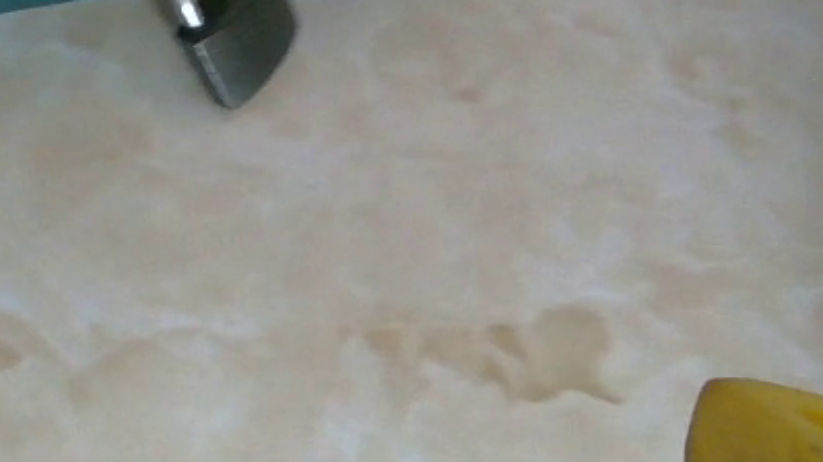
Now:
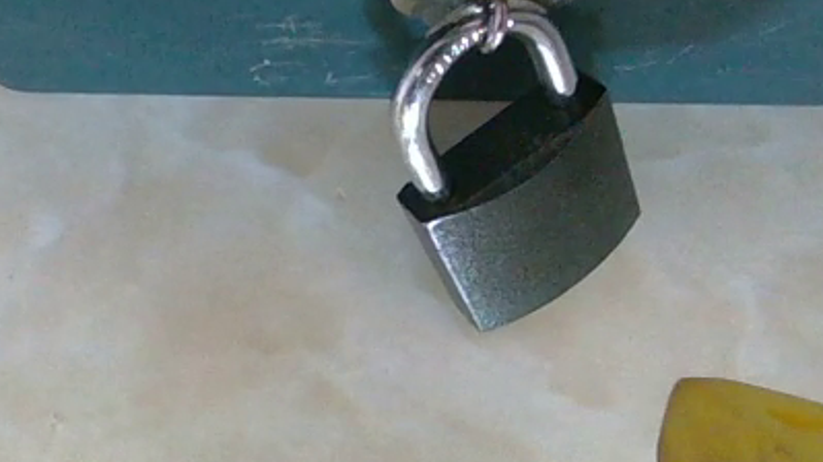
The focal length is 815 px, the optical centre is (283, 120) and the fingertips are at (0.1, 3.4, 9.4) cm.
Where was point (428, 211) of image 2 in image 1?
[195, 37]
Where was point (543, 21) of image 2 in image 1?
out of view
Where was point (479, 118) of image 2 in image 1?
out of view
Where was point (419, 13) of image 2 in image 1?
out of view
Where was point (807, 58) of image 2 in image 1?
out of view
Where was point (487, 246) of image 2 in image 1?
[226, 55]
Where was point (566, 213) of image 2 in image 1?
[262, 31]
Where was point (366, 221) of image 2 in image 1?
[145, 67]
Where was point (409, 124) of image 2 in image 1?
out of view
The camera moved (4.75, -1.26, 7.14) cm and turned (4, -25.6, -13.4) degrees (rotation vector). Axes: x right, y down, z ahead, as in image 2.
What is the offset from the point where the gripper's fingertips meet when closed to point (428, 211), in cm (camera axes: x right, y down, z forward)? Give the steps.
In image 1: (195, 37)
Lens distortion: small
With the camera's turn undone = (195, 37) rotated by (-4, 25.6, 13.4) degrees = (583, 117)
Disparity in x = 583 - 428 = 155 px
Pixels from centre = 583 - 283 = 300 px
Depth = (focal length * move right - pixels from centre * move ahead) / disparity = (815 * 4.75 - 300 * 7.14) / 155 = (3871.25 - 2142) / 155 = 1729.25 / 155 = 11.2 cm
Right of the camera = (x - centre x) * depth / focal length = (428 - 283) * 11.2 / 815 = 2.0 cm
Down from the camera = (y - centre y) * depth / focal length = (211 - 120) * 11.2 / 815 = 1.3 cm
Offset = (right, down, depth) - fingertips = (2.0, 1.3, 11.2) - (0.1, 3.4, 9.4) = (1.9, -2.1, 1.8) cm
Would closing now pinch that exact spot? no
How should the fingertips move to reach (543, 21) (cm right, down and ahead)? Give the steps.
In image 1: out of view, so can't triangulate
Depth ≈ 10.0 cm
Right of the camera = (x - centre x) * depth / focal length = (543 - 283) * 10.0 / 815 = 3.2 cm
Down from the camera = (y - centre y) * depth / focal length = (21 - 120) * 10.0 / 815 = -1.2 cm
Offset = (right, down, depth) - fingertips = (3.2, -1.2, 10.0) - (0.1, 3.4, 9.4) = (3.1, -4.6, 0.6) cm
Would closing now pinch that exact spot? no
